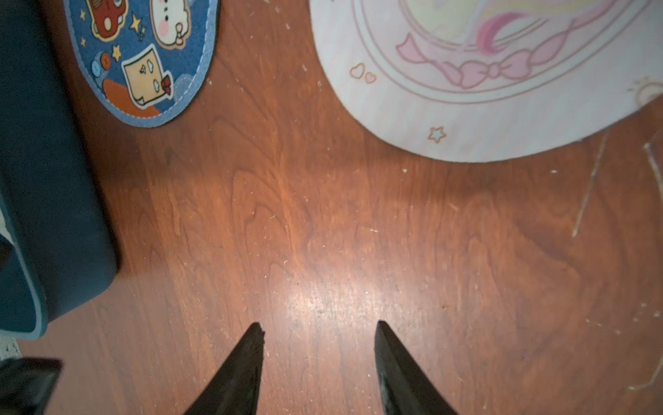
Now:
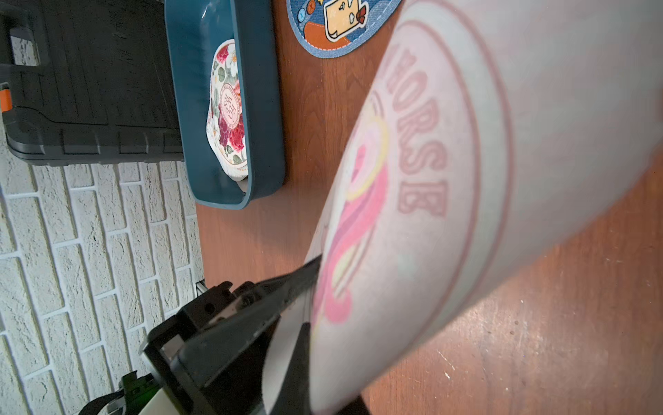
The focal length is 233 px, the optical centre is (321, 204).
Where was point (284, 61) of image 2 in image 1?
[85, 121]
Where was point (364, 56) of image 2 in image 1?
[178, 129]
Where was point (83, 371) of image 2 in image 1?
out of view
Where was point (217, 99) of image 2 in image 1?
out of view
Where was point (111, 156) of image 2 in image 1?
out of view
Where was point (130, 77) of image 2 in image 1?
out of view
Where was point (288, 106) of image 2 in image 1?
[103, 178]
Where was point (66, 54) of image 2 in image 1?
out of view
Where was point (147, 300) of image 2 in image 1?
out of view
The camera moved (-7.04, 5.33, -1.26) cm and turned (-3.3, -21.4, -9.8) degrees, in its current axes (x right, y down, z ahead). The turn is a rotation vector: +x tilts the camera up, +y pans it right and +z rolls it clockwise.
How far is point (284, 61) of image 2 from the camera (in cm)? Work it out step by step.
Match in image 1: (85, 121)
Lens distortion: small, but non-square pixels can throw off triangulation
Depth by eye ≈ 31.0 cm
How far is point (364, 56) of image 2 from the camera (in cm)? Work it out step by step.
Match in image 1: (178, 129)
Lens distortion: small, but non-square pixels can throw off triangulation
Depth by eye ≈ 22.9 cm
